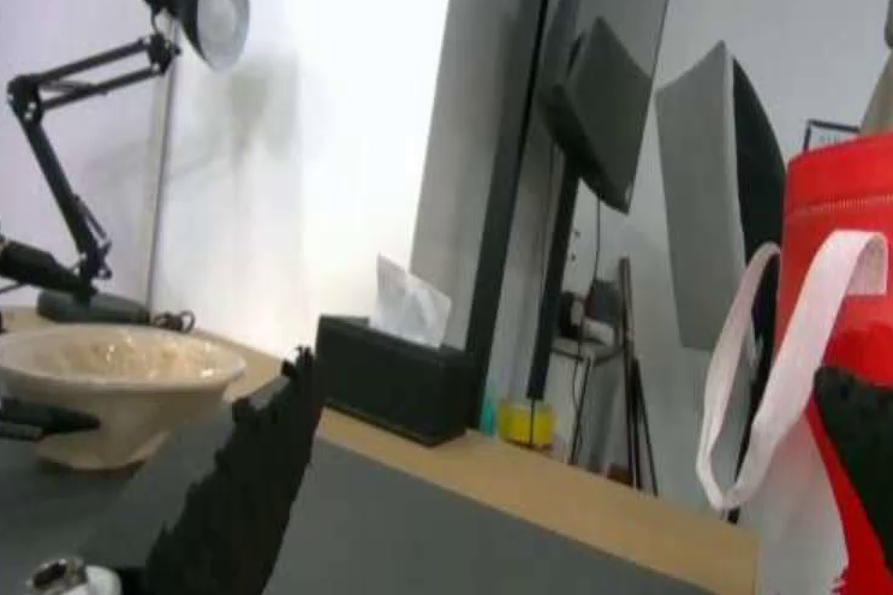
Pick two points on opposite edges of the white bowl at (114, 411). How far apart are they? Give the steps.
Actual span ≈ 12.3 cm
Edge pixels: (114, 326), (114, 468)
Span in the image = 468 - 326 = 142 px
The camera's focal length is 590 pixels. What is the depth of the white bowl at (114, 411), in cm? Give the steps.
Distance = focal length * actual span / span in the image = 590 * 12.3 / 142 = 51.1 cm
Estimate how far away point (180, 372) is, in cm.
57.9
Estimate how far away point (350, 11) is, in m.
1.022
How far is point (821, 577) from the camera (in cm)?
30.2
